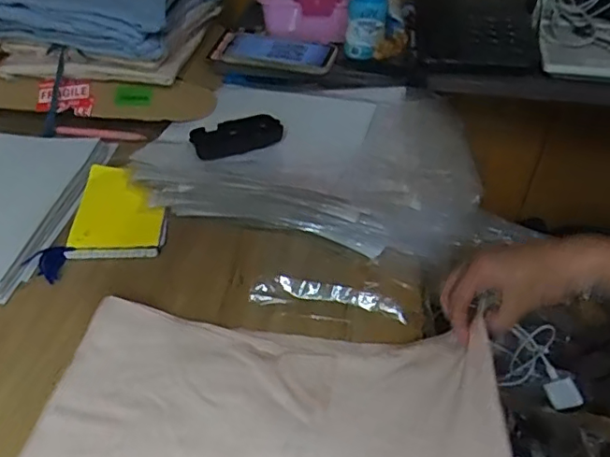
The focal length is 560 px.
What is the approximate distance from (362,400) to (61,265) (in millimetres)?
334

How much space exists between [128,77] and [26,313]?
1.123 feet

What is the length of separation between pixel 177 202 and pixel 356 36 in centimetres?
35.1

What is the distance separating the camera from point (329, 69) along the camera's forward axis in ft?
2.535

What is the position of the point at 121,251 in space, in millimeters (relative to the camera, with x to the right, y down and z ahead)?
(-198, 25, 589)

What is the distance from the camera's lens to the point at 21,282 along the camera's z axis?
555 mm

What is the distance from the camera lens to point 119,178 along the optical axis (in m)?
0.652

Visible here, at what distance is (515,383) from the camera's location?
0.883 m

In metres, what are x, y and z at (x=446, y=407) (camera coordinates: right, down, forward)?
(0.103, 0.131, 0.427)

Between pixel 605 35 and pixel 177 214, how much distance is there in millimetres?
597

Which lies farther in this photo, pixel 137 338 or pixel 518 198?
pixel 518 198

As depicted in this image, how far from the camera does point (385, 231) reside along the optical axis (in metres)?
0.580

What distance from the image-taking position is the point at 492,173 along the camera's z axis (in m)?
1.042

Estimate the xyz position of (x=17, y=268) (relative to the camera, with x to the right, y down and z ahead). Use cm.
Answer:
(-29.5, 4.1, 55.5)

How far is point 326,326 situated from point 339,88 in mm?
360

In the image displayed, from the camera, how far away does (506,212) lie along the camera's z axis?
3.850ft

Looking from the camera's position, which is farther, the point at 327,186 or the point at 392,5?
the point at 392,5

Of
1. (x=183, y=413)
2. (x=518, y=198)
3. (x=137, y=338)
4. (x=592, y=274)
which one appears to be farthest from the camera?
(x=518, y=198)

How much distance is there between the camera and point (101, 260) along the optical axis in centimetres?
58.3

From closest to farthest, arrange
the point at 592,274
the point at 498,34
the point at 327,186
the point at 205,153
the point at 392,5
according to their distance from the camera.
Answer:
the point at 592,274 → the point at 327,186 → the point at 205,153 → the point at 498,34 → the point at 392,5

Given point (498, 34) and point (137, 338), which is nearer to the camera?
point (137, 338)

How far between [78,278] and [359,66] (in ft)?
1.517

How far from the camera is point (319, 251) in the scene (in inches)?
23.35
